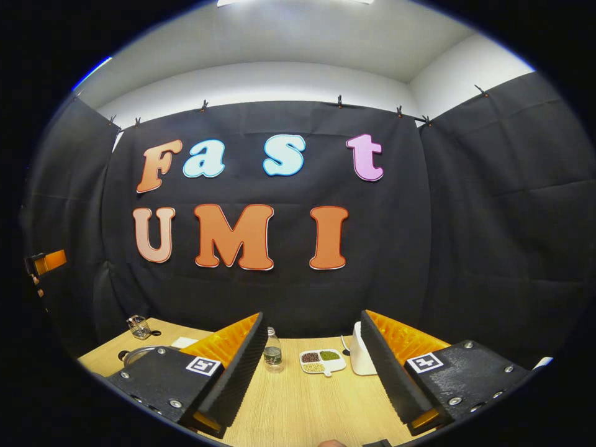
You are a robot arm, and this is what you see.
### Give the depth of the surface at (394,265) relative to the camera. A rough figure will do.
The surface at (394,265) sits about 33 inches away.

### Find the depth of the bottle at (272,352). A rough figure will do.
The depth is 19 inches.

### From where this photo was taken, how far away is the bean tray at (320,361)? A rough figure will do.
About 21 inches from the camera.

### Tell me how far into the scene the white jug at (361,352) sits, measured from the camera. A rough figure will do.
The white jug at (361,352) sits about 17 inches away.

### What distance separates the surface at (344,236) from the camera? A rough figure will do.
It's roughly 34 inches from the lens.

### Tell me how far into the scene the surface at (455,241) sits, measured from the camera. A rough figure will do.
I'd say 28 inches.

